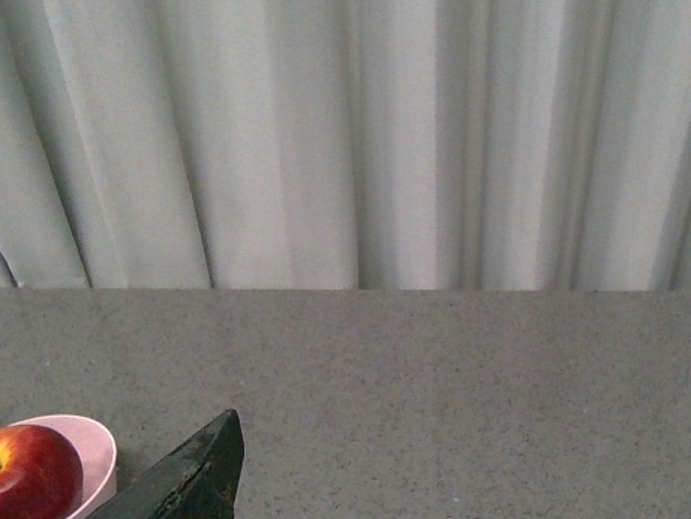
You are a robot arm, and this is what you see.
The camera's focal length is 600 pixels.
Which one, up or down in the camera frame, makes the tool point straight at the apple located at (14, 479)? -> Down
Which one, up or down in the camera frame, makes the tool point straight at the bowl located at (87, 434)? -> Down
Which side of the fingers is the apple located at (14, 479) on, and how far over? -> Left by 25.9 cm
